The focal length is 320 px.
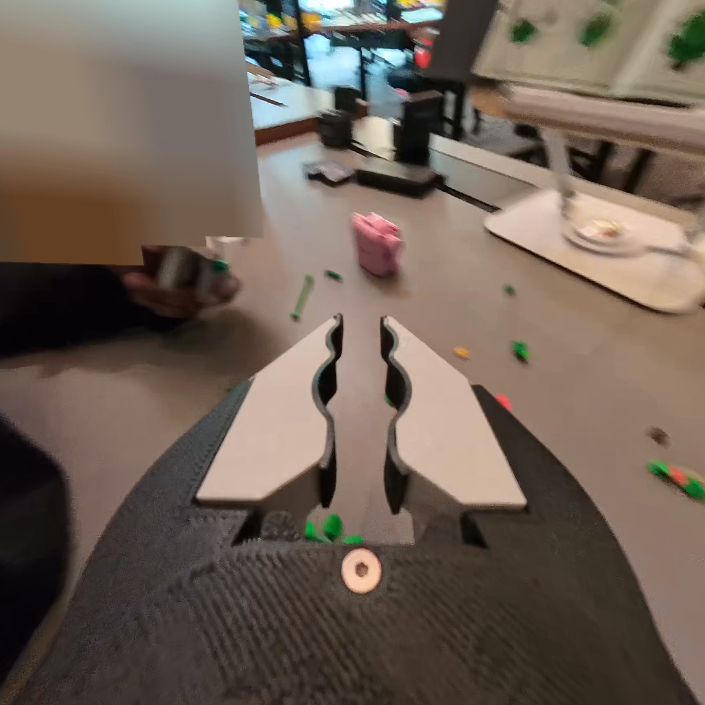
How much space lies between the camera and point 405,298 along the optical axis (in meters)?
0.33

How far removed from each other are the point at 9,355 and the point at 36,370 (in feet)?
0.16

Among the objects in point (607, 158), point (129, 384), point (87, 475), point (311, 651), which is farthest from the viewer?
point (607, 158)

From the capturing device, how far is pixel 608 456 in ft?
0.67

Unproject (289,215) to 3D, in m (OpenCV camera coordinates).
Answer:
(-0.091, -0.204, 0.478)

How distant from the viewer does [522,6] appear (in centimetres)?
27.7

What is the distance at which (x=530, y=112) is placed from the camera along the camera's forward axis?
0.28m

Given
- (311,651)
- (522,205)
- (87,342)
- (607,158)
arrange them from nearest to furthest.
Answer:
1. (311,651)
2. (87,342)
3. (522,205)
4. (607,158)

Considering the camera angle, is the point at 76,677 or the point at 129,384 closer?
the point at 76,677

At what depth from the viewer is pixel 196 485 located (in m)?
0.07

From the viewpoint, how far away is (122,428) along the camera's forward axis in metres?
0.26

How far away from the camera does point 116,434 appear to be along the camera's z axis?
254 mm

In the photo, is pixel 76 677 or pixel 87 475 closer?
pixel 76 677

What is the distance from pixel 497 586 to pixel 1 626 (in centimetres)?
23.6

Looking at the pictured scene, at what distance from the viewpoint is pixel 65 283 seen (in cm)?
30.3

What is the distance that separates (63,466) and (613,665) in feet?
1.03

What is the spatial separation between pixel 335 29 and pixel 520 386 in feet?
10.15

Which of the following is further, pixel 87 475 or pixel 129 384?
pixel 129 384

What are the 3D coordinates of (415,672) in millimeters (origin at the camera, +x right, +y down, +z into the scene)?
(8, 40, 41)

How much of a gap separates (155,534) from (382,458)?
0.570 ft

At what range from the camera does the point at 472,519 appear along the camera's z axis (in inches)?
2.42

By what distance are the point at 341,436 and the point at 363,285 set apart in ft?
0.58

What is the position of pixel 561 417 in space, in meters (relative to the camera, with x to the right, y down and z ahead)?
(0.150, 0.045, 0.225)
